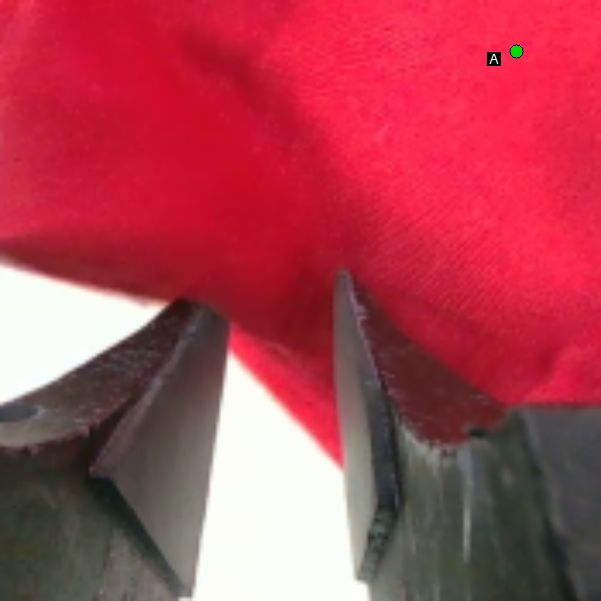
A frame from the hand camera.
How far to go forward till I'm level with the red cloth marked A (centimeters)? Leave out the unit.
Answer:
1.8
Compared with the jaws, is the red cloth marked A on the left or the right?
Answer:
right
